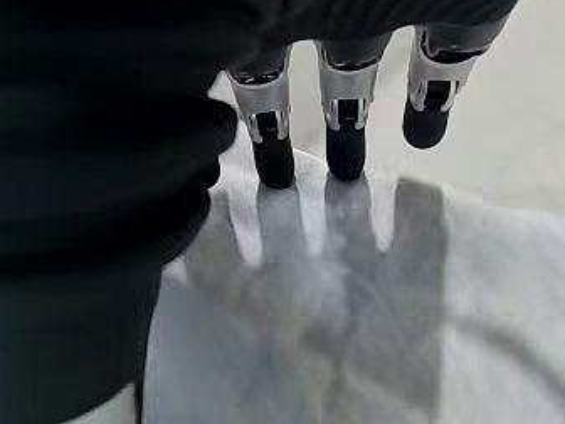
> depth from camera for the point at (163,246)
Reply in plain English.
The camera is separated from the point at (163,246) by 6.3 cm.
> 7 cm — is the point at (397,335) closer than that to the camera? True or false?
false
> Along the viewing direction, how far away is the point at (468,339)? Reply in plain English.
The z-distance from the camera to the point at (468,339) is 15.0 cm.
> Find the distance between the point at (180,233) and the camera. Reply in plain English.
From where the picture was taken, the point at (180,233) is about 6.6 cm away.
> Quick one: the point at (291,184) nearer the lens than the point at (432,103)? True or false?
false
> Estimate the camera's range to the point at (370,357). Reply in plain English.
The distance between the camera and the point at (370,357) comes out to 15.0 cm.
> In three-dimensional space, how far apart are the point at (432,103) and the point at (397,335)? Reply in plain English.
The direct distance between the point at (432,103) and the point at (397,335) works out to 6.7 cm.
